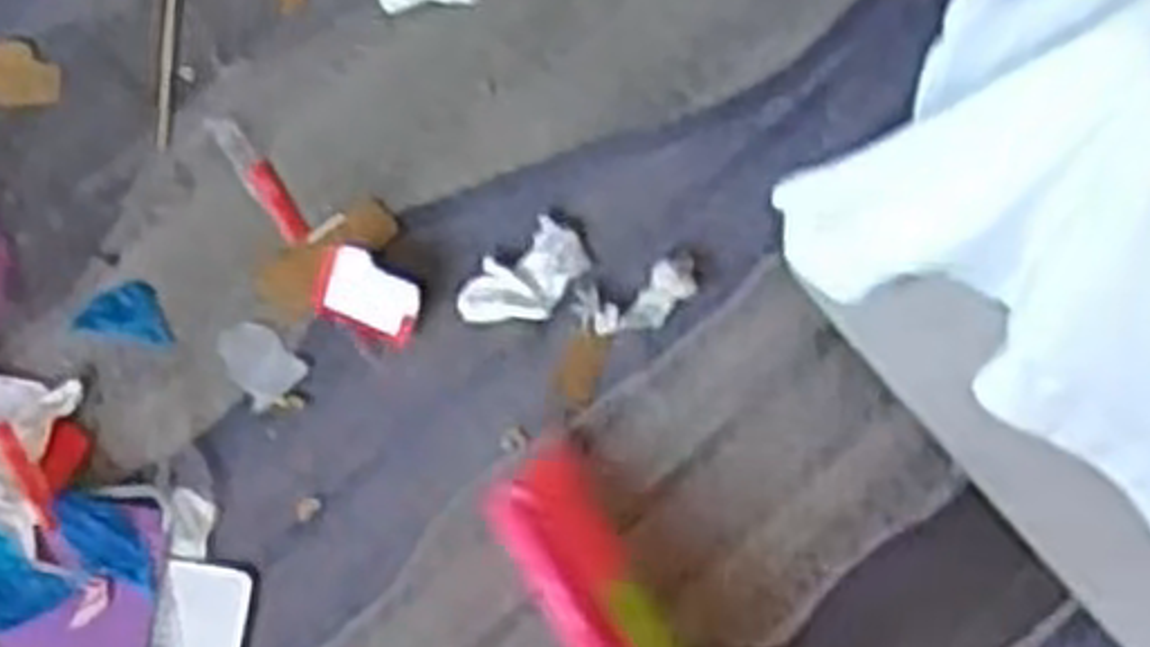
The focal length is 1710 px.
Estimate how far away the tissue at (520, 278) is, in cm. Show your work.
Edges: (571, 223), (481, 327)
True size: about 9.9 cm
Size in pixels = sqrt((571 - 481)^2 + (327 - 223)^2) = 138 px
Distance = focal length * true size / size in pixels = 1710 * 9.9 / 138 = 122.7 cm
